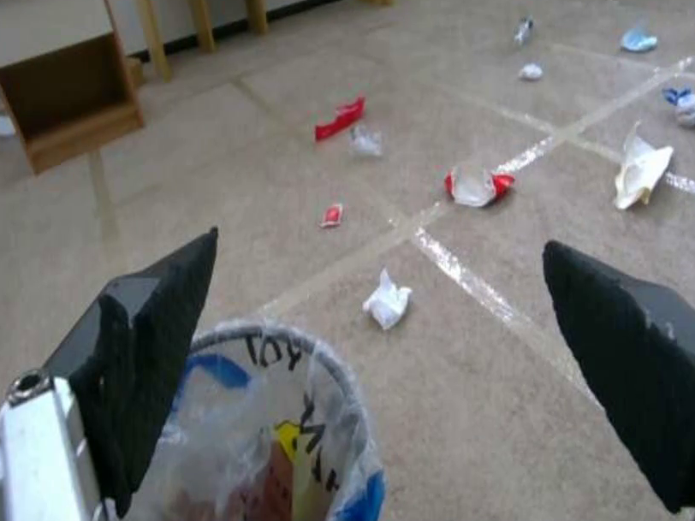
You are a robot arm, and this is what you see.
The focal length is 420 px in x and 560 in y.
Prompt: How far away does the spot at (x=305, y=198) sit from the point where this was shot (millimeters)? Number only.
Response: 1119

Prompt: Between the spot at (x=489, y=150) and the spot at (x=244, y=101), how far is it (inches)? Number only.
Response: 39.8

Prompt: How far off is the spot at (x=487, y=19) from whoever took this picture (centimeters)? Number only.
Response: 207.3

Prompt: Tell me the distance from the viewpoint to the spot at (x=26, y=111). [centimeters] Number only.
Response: 155.2

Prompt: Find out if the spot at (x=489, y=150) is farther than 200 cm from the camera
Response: No.

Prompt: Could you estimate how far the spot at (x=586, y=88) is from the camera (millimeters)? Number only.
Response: 1365

